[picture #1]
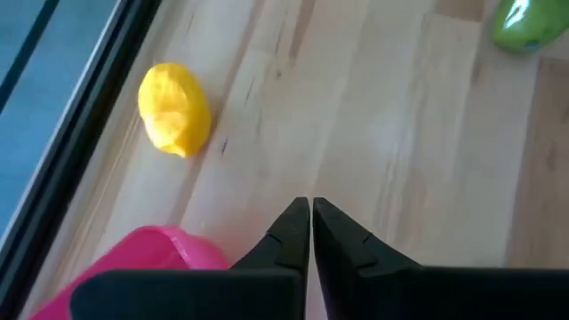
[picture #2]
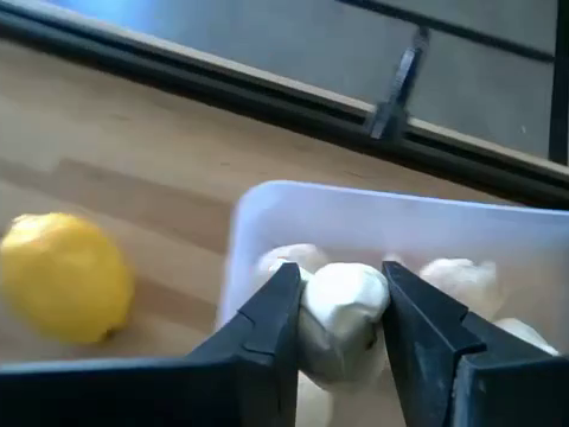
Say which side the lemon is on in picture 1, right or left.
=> left
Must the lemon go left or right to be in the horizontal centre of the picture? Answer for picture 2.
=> right
